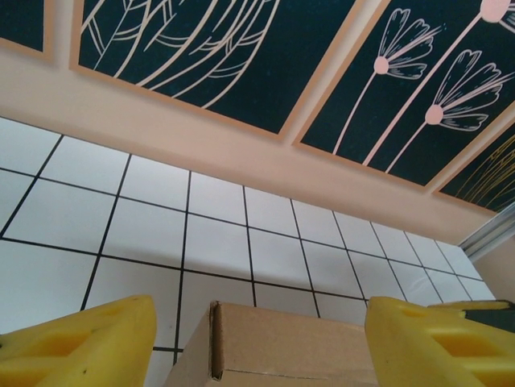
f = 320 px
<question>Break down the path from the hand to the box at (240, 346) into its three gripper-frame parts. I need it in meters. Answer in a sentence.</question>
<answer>Head 0.012 m to the left, 0.105 m down and 0.070 m forward.</answer>
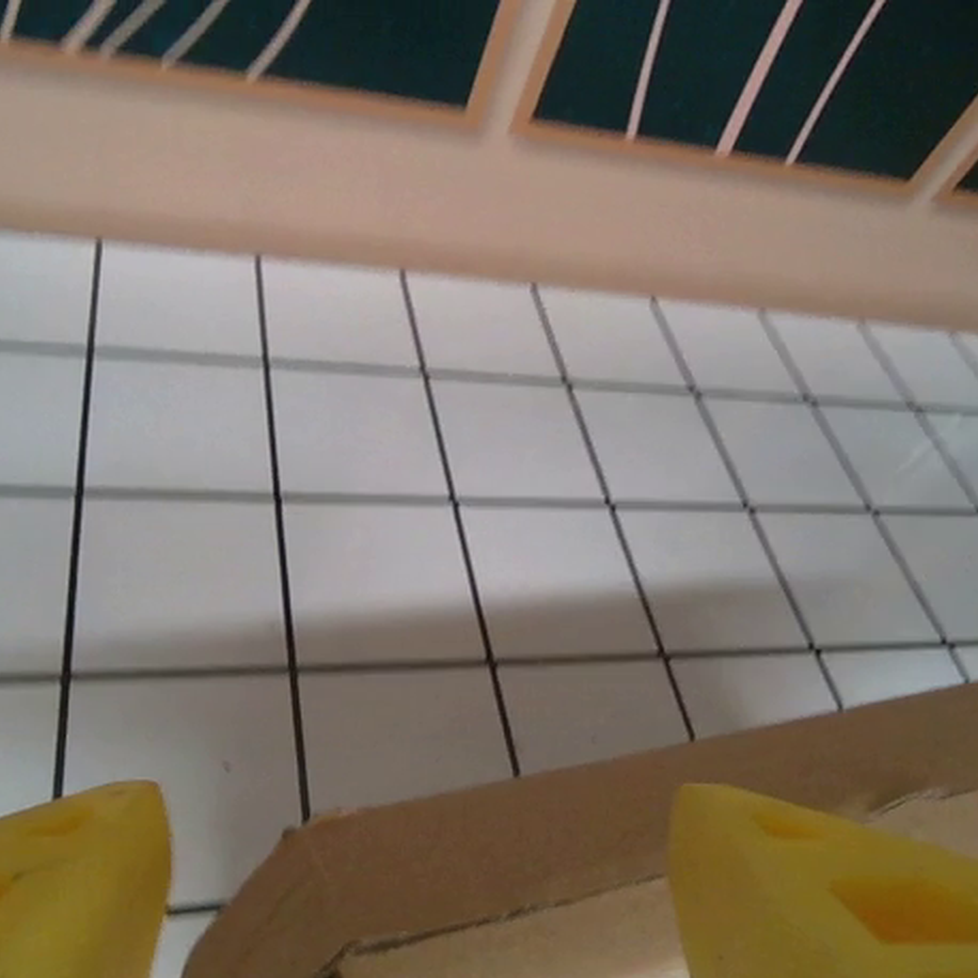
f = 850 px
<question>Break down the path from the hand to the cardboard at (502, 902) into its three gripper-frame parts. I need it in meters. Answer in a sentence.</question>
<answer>Head 0.018 m to the right, 0.074 m down and 0.050 m forward.</answer>
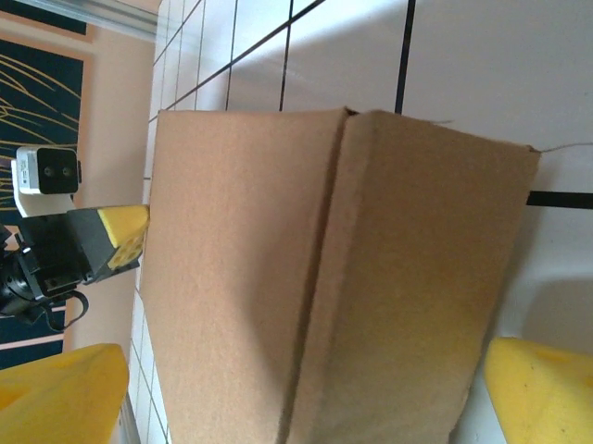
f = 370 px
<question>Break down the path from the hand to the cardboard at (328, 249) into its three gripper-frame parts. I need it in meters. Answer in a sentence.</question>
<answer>Head 0.004 m to the right, 0.035 m up and 0.004 m back.</answer>
